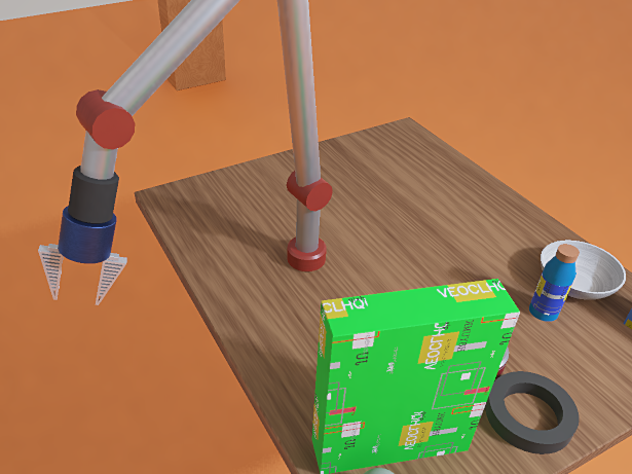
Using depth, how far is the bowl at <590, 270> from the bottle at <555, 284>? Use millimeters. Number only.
176
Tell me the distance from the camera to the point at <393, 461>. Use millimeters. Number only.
769
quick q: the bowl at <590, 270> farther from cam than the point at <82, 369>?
No
